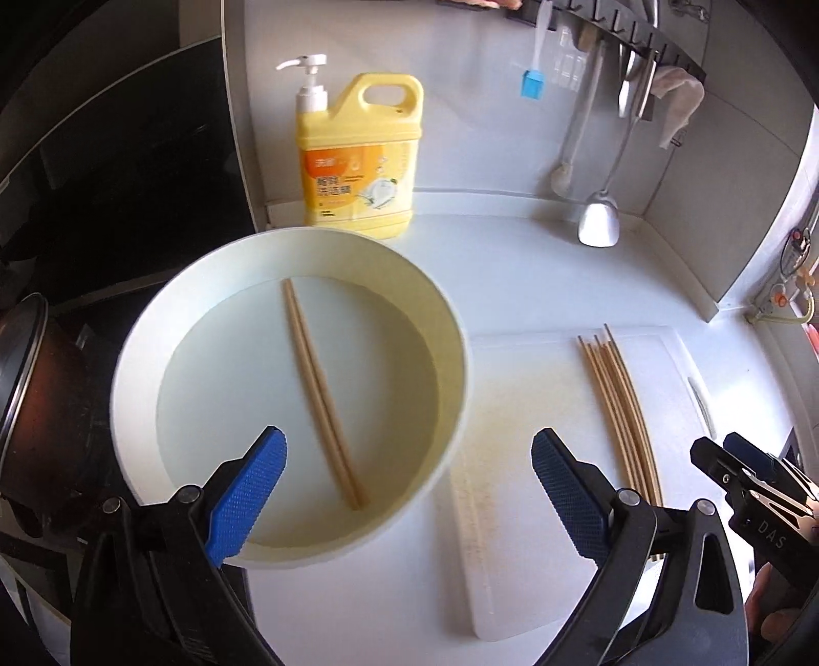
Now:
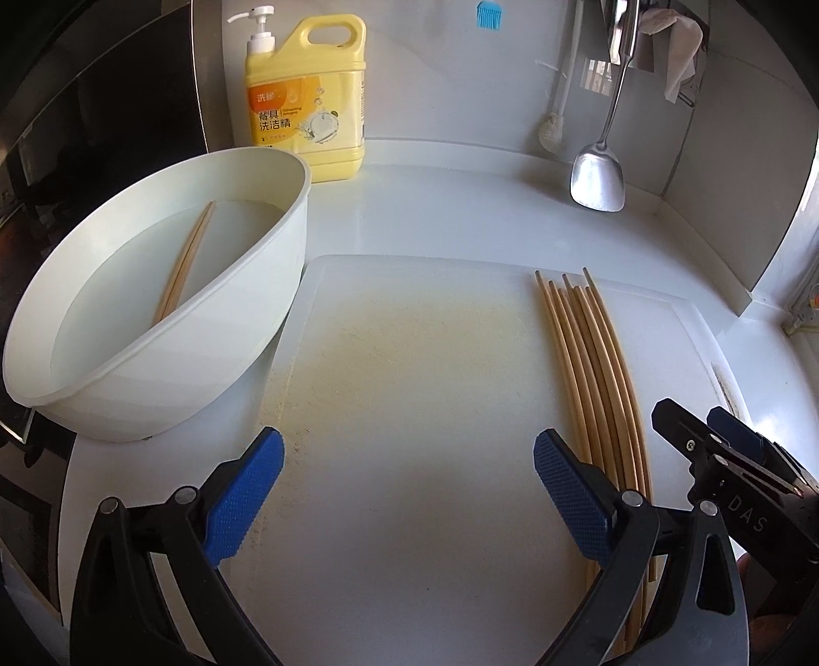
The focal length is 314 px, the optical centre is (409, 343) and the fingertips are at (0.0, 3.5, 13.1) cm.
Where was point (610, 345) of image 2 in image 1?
[629, 389]
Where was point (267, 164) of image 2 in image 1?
[352, 247]
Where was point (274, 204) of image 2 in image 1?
[363, 285]
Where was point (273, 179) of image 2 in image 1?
[359, 261]
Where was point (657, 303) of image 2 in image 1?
[651, 337]
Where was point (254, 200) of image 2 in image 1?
[337, 278]
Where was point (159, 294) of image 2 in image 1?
[297, 380]
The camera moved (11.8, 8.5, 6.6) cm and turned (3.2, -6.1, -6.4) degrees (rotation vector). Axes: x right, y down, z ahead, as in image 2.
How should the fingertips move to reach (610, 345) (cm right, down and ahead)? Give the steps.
Match in image 1: (629, 389)
Lens distortion: too large to triangulate
Estimated depth ≈ 17.8 cm
Right of the camera ≈ 13.3 cm
Down from the camera ≈ 0.1 cm
From the fingertips = (right, down, depth) − fingertips = (13.3, 0.1, 17.8) − (0.0, 3.5, 13.1) = (13.3, -3.4, 4.7) cm
Would closing now pinch that exact spot? no
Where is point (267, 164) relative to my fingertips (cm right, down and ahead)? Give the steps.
Match in image 1: (352, 247)
Lens distortion: too large to triangulate
Estimated depth ≈ 22.5 cm
Right of the camera ≈ -12.6 cm
Down from the camera ≈ -15.8 cm
From the fingertips = (right, down, depth) − fingertips = (-12.6, -15.8, 22.5) − (0.0, 3.5, 13.1) = (-12.6, -19.3, 9.4) cm
Would closing now pinch that exact spot? no
